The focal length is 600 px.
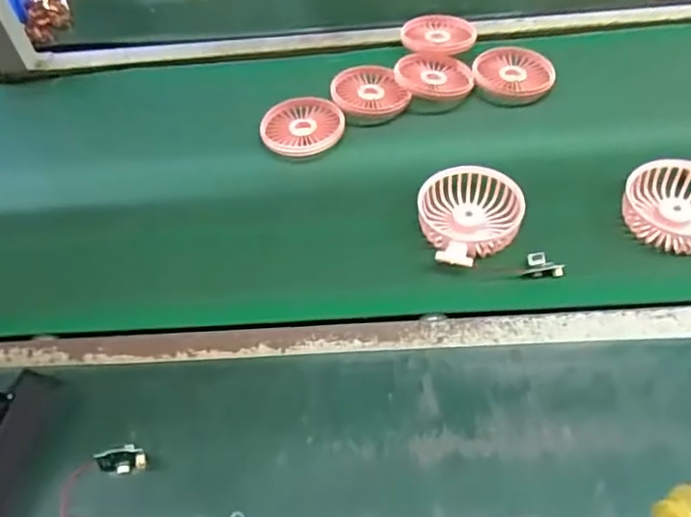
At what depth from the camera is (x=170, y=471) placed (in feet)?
1.333

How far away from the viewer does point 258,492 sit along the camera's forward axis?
1.293 ft

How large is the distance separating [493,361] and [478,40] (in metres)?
0.430

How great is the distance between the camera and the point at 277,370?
45.1cm

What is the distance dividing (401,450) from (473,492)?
5.2 cm

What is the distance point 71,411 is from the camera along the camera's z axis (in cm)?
42.6

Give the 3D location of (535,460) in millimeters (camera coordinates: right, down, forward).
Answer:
(124, 132, 392)

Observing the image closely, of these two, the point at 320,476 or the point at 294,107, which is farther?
the point at 294,107

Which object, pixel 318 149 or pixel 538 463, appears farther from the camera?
pixel 318 149

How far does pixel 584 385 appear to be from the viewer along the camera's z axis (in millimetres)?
419

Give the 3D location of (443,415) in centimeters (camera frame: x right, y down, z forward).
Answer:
(6.7, 10.8, 41.5)

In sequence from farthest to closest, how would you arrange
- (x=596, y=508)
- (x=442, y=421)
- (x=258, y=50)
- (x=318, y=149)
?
(x=258, y=50)
(x=318, y=149)
(x=442, y=421)
(x=596, y=508)

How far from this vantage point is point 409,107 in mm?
655

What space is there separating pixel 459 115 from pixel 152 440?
0.445 meters

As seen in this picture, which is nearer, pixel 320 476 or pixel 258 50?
pixel 320 476

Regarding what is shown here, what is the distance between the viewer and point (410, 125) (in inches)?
25.33

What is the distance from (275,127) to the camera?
0.631 m

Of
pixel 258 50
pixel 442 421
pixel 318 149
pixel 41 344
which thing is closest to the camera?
pixel 442 421

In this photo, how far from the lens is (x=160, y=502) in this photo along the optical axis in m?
0.393

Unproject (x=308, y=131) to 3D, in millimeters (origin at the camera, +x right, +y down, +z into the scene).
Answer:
(-39, -133, 630)

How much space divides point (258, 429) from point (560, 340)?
0.231 meters

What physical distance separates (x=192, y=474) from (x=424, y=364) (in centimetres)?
17.8

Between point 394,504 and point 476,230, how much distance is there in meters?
0.245
